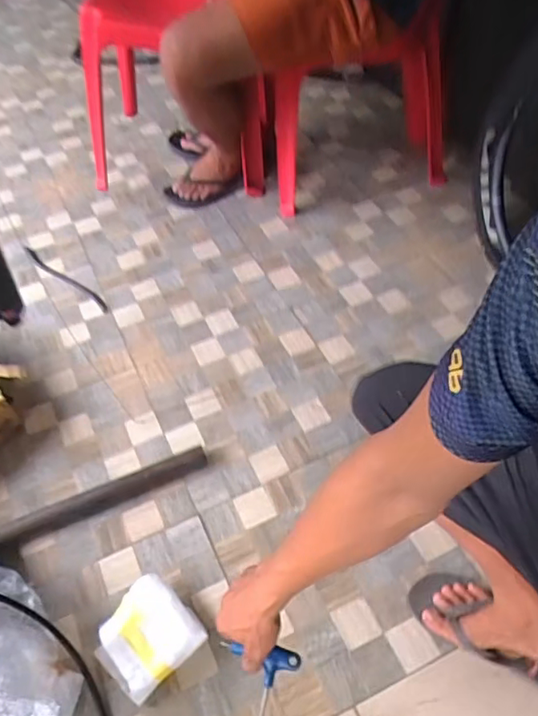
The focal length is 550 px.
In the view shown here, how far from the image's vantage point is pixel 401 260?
58.15 inches

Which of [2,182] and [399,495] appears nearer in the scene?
[399,495]

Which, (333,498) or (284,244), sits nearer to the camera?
(333,498)

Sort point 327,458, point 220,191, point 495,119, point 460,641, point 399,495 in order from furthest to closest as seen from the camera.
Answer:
point 220,191 > point 495,119 > point 327,458 > point 460,641 > point 399,495

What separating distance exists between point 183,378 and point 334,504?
81.7cm

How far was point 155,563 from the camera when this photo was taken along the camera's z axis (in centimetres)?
97.2

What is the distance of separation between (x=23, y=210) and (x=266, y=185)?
0.743 meters

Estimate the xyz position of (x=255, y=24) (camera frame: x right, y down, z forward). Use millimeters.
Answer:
(-36, -854, 1455)

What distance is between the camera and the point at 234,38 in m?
1.196

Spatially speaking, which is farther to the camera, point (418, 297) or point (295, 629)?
point (418, 297)

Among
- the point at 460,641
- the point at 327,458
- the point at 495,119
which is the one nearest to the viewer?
the point at 460,641

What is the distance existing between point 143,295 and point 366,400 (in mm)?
829

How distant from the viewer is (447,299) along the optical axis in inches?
53.30

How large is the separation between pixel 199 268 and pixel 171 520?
70.2cm

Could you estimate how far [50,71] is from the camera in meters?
2.344

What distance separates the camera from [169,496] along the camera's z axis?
1063 millimetres

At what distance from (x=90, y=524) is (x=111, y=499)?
0.060 meters

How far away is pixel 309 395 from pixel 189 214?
29.19 inches

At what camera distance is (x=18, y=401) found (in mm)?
1212

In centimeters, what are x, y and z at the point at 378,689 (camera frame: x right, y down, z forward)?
(17.0, 51.7, 83.9)

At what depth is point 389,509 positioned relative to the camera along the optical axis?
0.448 metres

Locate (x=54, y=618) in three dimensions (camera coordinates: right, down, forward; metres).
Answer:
(-0.368, 0.448, 0.918)

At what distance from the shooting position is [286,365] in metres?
1.257
